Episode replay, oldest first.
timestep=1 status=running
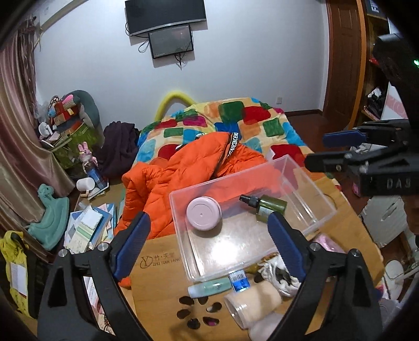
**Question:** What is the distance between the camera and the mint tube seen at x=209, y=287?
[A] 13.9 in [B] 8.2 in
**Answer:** B

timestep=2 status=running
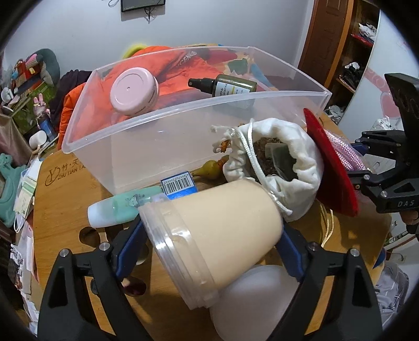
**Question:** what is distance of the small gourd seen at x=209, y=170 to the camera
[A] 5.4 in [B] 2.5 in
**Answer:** A

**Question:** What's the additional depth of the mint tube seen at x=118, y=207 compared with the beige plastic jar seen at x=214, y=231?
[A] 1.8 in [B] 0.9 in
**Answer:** A

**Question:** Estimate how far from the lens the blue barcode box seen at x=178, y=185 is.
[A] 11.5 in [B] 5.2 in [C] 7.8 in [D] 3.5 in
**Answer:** B

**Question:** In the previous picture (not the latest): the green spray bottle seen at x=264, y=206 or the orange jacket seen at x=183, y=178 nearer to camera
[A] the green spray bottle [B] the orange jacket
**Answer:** A

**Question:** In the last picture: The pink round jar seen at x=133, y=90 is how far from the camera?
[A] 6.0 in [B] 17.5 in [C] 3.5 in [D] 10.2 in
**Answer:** A

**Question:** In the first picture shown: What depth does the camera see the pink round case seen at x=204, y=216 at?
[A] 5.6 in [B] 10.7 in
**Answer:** B

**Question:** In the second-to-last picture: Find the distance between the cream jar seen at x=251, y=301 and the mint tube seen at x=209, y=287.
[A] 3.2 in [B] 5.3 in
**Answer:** A

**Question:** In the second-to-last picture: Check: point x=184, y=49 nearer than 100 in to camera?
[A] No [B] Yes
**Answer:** B

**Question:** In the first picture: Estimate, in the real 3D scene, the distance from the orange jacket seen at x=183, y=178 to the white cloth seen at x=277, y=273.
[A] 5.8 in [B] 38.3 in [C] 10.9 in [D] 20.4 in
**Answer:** C

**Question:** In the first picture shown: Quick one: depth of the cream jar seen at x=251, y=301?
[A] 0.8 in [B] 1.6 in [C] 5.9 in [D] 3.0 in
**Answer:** C

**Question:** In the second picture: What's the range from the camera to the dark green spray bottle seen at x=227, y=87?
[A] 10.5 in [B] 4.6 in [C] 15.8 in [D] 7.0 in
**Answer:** D

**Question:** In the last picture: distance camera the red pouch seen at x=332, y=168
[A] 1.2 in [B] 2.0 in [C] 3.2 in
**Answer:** C

